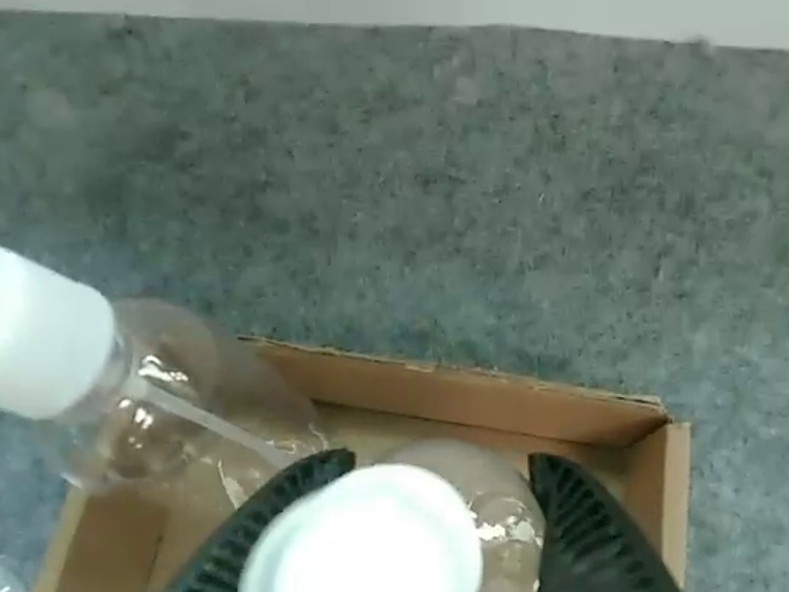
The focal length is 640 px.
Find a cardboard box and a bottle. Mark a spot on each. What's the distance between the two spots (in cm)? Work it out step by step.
Cardboard box: pixel (118, 548), depth ≈ 17.8 cm
Bottle: pixel (144, 390), depth ≈ 11.4 cm
Offset across the image ≈ 6.2 cm
Depth offset = 17.8 - 11.4 = 6.4 cm
Total distance = √(offset across the image² + depth offset²) = √(6.2² + 6.4²) = 8.9 cm
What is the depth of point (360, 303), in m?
0.219
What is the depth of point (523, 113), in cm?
23.6
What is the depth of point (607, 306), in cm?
21.1
